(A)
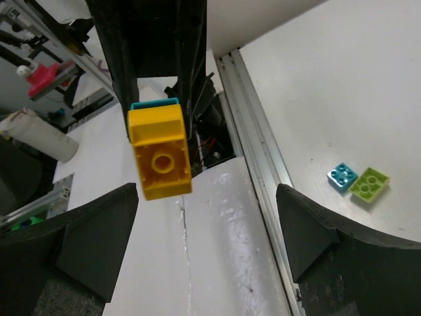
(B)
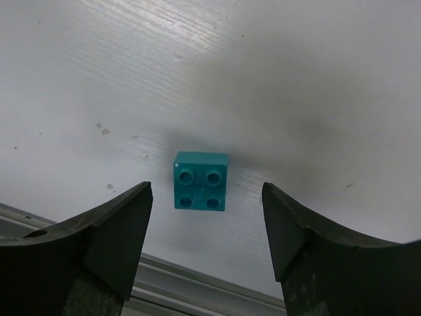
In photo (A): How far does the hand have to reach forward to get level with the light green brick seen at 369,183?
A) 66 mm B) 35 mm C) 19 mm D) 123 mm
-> D)
